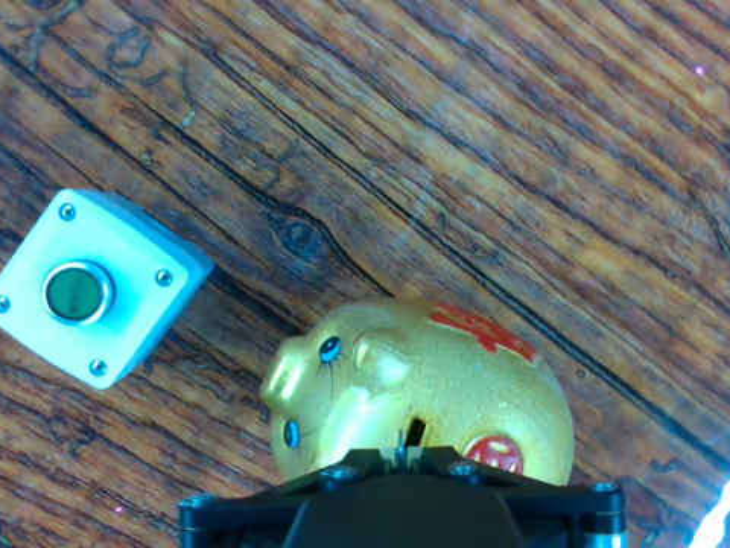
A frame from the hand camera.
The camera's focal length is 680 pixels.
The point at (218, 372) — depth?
41.4 cm
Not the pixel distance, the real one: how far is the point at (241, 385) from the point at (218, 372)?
1.6 cm
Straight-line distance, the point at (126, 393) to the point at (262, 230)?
12.4 cm
